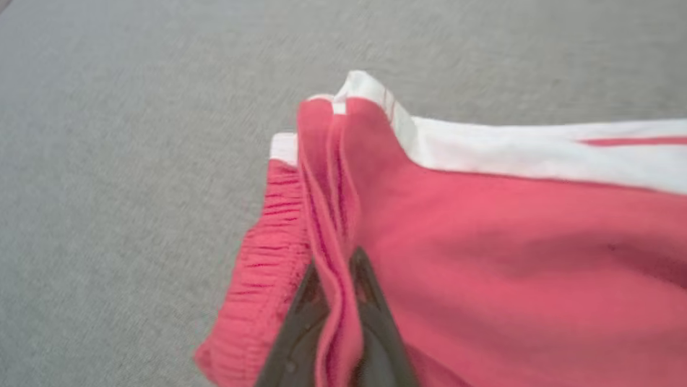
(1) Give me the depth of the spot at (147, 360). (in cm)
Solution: ~16.2 centimetres
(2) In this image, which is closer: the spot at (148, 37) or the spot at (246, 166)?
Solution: the spot at (246, 166)
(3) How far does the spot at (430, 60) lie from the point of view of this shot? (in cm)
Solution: ~19.2 centimetres
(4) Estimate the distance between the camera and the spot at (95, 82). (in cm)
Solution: ~28.1 centimetres
